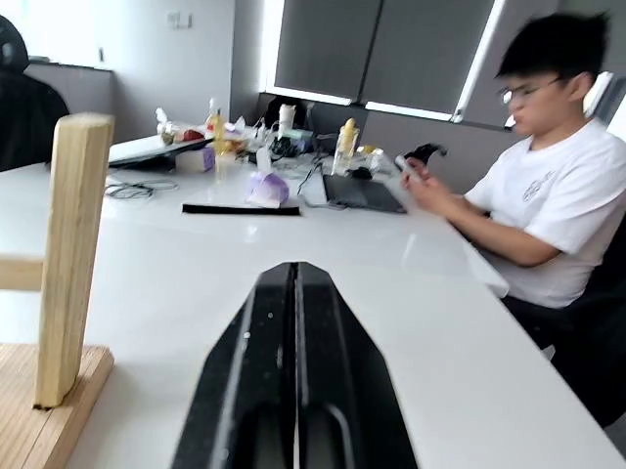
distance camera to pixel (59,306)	20.6 centimeters
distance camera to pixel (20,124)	77.5 centimeters
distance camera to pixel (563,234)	75.4 centimeters
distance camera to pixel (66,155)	18.0 centimeters
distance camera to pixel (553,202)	77.4 centimeters
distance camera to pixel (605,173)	69.9 centimeters
